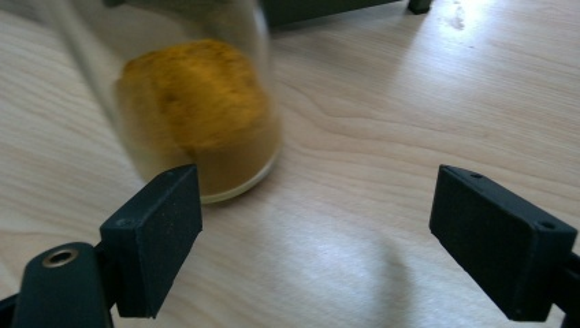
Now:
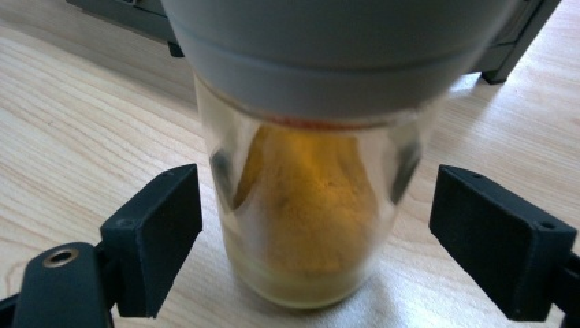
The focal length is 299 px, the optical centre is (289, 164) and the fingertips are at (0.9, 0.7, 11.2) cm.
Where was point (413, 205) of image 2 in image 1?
[323, 119]
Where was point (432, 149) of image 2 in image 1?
[353, 73]
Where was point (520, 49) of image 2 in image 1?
out of view
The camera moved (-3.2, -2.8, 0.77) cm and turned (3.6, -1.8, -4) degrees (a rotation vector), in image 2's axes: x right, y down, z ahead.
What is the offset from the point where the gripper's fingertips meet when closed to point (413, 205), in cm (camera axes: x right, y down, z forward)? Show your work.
Match in image 1: (323, 119)
Lens distortion: small
With the camera's turn undone = (323, 119) rotated by (-3.6, 1.8, 4) degrees = (335, 141)
Disparity in x = 335 - 413 = -78 px
Pixels from centre = 335 - 289 = 46 px
Depth = (focal length * move right - pixels from centre * move ahead) / disparity = (299 * (-3.2) - 46 * 0.77) / (-78) = (-956.8 - 35.42) / (-78) = -992.22 / (-78) = 12.7 cm
Right of the camera = (x - centre x) * depth / focal length = (413 - 289) * 12.7 / 299 = 5.3 cm
Down from the camera = (y - centre y) * depth / focal length = (205 - 164) * 12.7 / 299 = 1.7 cm
From the fingertips = (right, down, depth) - fingertips = (5.3, 1.7, 12.7) - (0.9, 0.7, 11.2) = (4.4, 1.0, 1.5) cm
Between the fingers? maybe
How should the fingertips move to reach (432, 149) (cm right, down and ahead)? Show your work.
Match in image 1: (353, 73)
Lens distortion: small
With the camera's turn undone = (353, 73) rotated by (-3.6, 1.8, 4) degrees = (367, 97)
Disparity in x = 367 - 432 = -65 px
Pixels from centre = 367 - 289 = 78 px
Depth = (focal length * move right - pixels from centre * move ahead) / disparity = (299 * (-3.2) - 78 * 0.77) / (-65) = (-956.8 - 60.06) / (-65) = -1016.86 / (-65) = 15.6 cm
Right of the camera = (x - centre x) * depth / focal length = (432 - 289) * 15.6 / 299 = 7.5 cm
Down from the camera = (y - centre y) * depth / focal length = (149 - 164) * 15.6 / 299 = -0.8 cm
From the fingertips = (right, down, depth) - fingertips = (7.5, -0.8, 15.6) - (0.9, 0.7, 11.2) = (6.6, -1.5, 4.4) cm
Between the fingers? no
